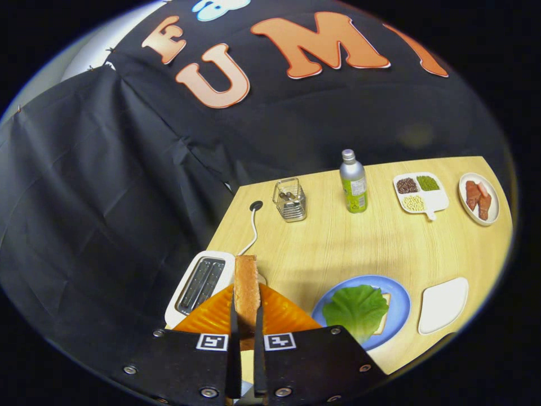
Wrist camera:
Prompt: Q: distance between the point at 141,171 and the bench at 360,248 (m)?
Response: ~0.980 metres

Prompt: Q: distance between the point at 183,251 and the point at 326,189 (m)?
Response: ~0.806 metres

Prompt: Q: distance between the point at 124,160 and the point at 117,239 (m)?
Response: ~0.438 metres

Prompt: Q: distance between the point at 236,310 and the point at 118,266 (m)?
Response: ~0.852 metres

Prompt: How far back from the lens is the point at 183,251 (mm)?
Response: ~900 millimetres

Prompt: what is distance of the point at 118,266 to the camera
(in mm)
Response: ~574 millimetres

